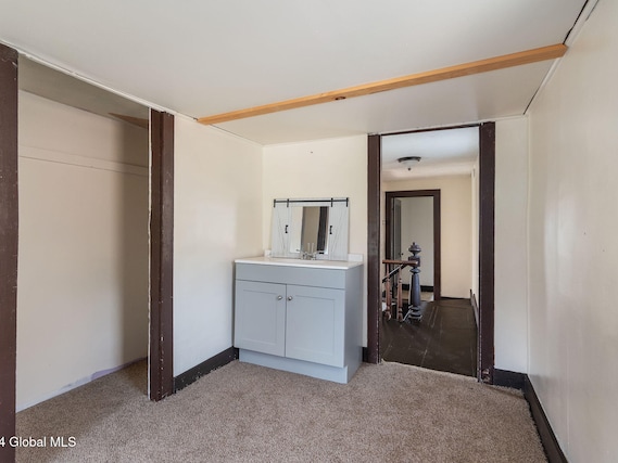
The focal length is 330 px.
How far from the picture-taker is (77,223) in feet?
8.25

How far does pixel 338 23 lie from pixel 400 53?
1.28ft

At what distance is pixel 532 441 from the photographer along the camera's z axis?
5.98ft

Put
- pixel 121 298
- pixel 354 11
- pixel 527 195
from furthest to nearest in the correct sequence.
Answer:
1. pixel 121 298
2. pixel 527 195
3. pixel 354 11

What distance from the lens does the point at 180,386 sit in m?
2.44

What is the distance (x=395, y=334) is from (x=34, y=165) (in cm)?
364

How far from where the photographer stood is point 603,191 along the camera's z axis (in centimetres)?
112

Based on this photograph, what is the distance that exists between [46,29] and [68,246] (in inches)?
61.9

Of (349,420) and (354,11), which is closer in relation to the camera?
(354,11)

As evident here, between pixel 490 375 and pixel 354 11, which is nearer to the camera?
pixel 354 11

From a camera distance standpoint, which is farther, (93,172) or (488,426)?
(93,172)

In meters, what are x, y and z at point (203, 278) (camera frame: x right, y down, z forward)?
(-0.85, 0.38, 2.68)

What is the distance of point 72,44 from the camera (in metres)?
1.53

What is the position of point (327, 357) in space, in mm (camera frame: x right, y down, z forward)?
(146, 983, 2568)

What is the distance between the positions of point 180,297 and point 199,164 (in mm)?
1042

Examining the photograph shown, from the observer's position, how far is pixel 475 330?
3.89 metres

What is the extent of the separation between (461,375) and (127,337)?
2.84 meters

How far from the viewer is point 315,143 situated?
3142mm

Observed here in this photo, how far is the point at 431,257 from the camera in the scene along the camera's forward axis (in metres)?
6.62

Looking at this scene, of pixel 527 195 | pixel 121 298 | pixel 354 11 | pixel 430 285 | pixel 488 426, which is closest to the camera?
pixel 354 11

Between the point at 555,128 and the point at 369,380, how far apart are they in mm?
2095

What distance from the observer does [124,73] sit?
70.8 inches

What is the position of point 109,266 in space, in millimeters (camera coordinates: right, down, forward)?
(-1645, 287, 2737)
